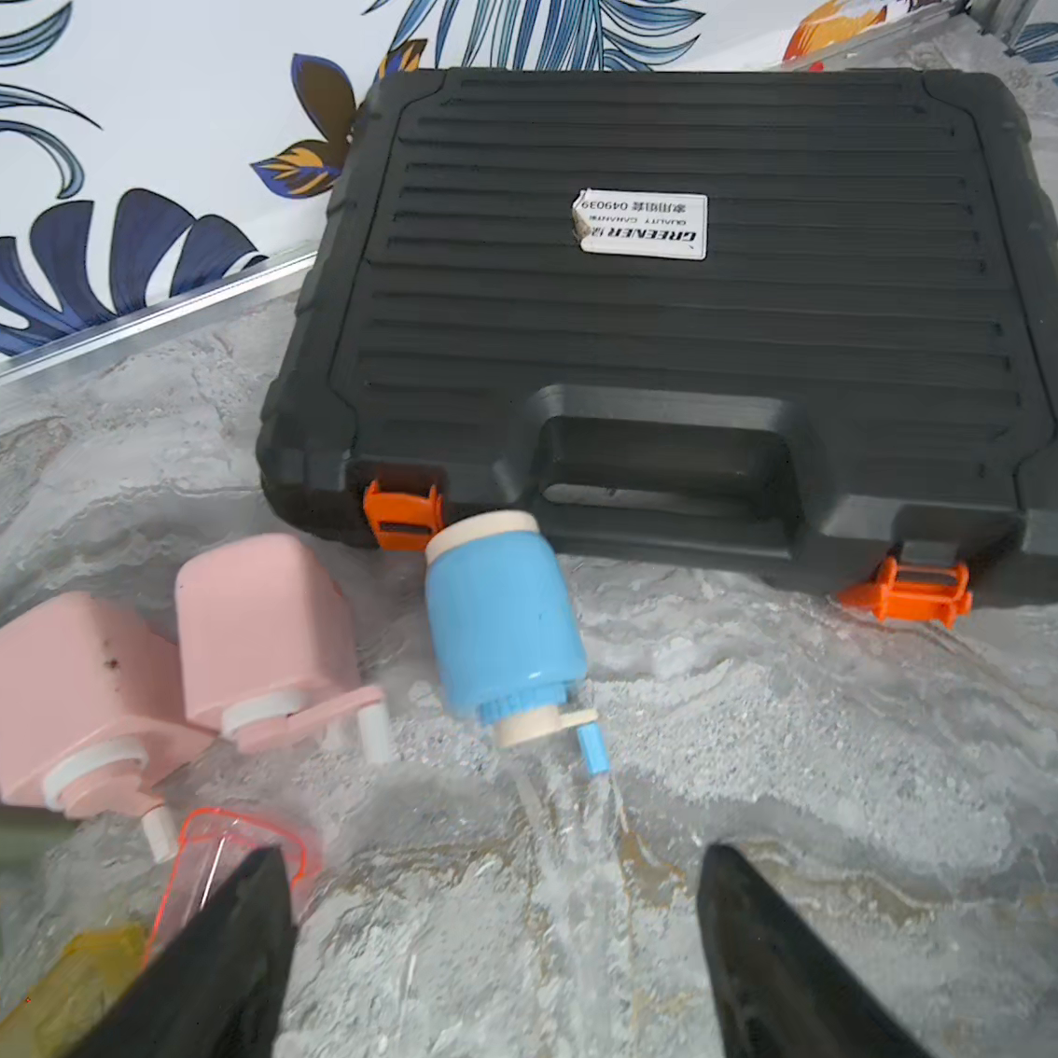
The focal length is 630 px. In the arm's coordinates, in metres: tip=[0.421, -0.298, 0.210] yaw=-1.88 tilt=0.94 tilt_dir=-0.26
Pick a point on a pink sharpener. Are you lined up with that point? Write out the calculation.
Pink sharpener: at (68, 697)
Where the gripper would land if lowered straight down: (525, 874)
Gap right in the image ≈ -0.170 m
Gap up in the image ≈ 0.056 m
Image right, in the arm's axes = (cos(yaw), sin(yaw)) = (cos(-1.88), sin(-1.88)) = (-0.304, -0.953)
Image up, in the arm's axes = (-sin(yaw), cos(yaw)) = (0.953, -0.304)
Move = gap right × image right + gap up × image up = -0.170 × (-0.304, -0.953) + 0.056 × (0.953, -0.304) = (0.105, 0.145) m
Goal = tip + move = (0.421, -0.298) + (0.105, 0.145) = (0.526, -0.153) m
Length of the move = √(0.105² + 0.145²) = 0.179 m
Lined up (within 0.02 m)? 0.179 ≥ 0.02, so no
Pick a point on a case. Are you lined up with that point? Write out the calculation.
Case: at (679, 319)
Where the gripper would land if lowered straight down: (525, 874)
Gap right in the image ≈ 0.076 m
Gap up in the image ≈ 0.209 m
Image right, in the arm's axes = (cos(yaw), sin(yaw)) = (cos(-1.88), sin(-1.88)) = (-0.304, -0.953)
Image up, in the arm's axes = (-sin(yaw), cos(yaw)) = (0.953, -0.304)
Move = gap right × image right + gap up × image up = 0.076 × (-0.304, -0.953) + 0.209 × (0.953, -0.304) = (0.176, -0.136) m
Goal = tip + move = (0.421, -0.298) + (0.176, -0.136) = (0.597, -0.434) m
Length of the move = √(0.176² + (-0.136)²) = 0.222 m
Lined up (within 0.02 m)? 0.222 ≥ 0.02, so no
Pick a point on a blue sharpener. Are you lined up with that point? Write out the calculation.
Blue sharpener: at (504, 621)
Where the gripper would land if lowered straight down: (525, 874)
Gap right in the image ≈ -0.005 m
Gap up in the image ≈ 0.077 m
Image right, in the arm's axes = (cos(yaw), sin(yaw)) = (cos(-1.88), sin(-1.88)) = (-0.304, -0.953)
Image up, in the arm's axes = (-sin(yaw), cos(yaw)) = (0.953, -0.304)
Move = gap right × image right + gap up × image up = -0.005 × (-0.304, -0.953) + 0.077 × (0.953, -0.304) = (0.075, -0.019) m
Goal = tip + move = (0.421, -0.298) + (0.075, -0.019) = (0.496, -0.317) m
Length of the move = √(0.075² + (-0.019)²) = 0.077 m
Lined up (within 0.02 m)? 0.077 ≥ 0.02, so no
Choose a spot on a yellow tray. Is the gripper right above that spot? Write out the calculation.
Yellow tray: at (49, 1018)
Where the gripper would land if lowered straight down: (525, 874)
Gap right in the image ≈ -0.193 m
Gap up in the image ≈ -0.049 m
Image right, in the arm's axes = (cos(yaw), sin(yaw)) = (cos(-1.88), sin(-1.88)) = (-0.304, -0.953)
Image up, in the arm's axes = (-sin(yaw), cos(yaw)) = (0.953, -0.304)
Move = gap right × image right + gap up × image up = -0.193 × (-0.304, -0.953) + (-0.049) × (0.953, -0.304) = (0.012, 0.199) m
Goal = tip + move = (0.421, -0.298) + (0.012, 0.199) = (0.433, -0.099) m
Length of the move = √(0.012² + 0.199²) = 0.199 m
Lined up (within 0.02 m)? 0.199 ≥ 0.02, so no
